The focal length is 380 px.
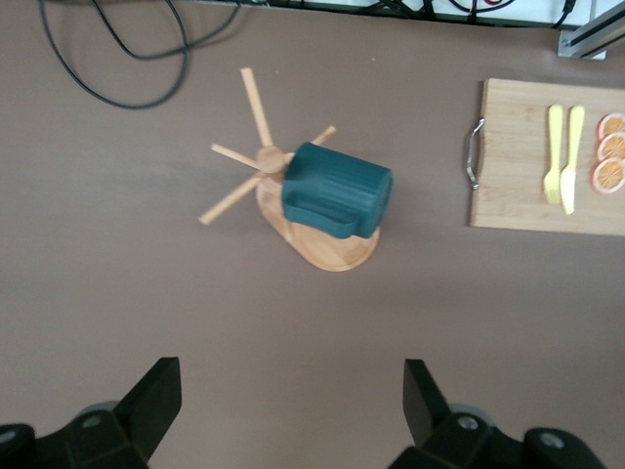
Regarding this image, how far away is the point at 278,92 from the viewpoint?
60.5cm

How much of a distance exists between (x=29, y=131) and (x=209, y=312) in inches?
15.78

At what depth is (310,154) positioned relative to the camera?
1.254 feet

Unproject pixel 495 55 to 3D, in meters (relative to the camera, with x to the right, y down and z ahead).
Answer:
(0.296, -0.302, 0.617)

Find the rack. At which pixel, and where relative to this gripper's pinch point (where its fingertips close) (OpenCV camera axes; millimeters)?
(331,250), offset (36, -43, 457)

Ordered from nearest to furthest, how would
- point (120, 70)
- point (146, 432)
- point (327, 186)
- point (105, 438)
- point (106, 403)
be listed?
1. point (105, 438)
2. point (146, 432)
3. point (327, 186)
4. point (120, 70)
5. point (106, 403)

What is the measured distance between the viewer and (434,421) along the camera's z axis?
0.114 m

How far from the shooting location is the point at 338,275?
2.082 ft

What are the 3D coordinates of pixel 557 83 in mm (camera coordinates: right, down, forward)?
(401, -258, 624)

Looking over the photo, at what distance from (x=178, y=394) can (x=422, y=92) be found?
600 millimetres

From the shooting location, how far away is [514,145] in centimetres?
61.5

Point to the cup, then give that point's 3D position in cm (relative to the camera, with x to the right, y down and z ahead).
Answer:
(337, 191), at (2.1, -4.6, 37.1)

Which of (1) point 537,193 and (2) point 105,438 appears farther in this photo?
(1) point 537,193

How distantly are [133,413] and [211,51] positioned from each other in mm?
604

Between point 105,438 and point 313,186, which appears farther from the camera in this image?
point 313,186

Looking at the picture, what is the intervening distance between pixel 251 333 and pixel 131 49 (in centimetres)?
49.3

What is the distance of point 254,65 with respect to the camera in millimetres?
600

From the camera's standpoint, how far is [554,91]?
0.611m

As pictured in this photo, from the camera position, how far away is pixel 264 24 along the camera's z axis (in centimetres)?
59.6
